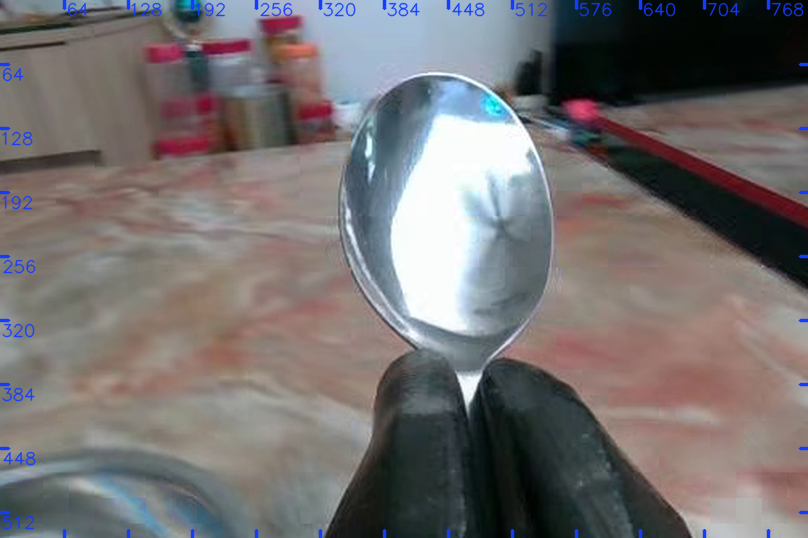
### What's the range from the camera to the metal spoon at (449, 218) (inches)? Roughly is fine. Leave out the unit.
5

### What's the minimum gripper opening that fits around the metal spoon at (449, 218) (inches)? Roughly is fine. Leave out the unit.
2

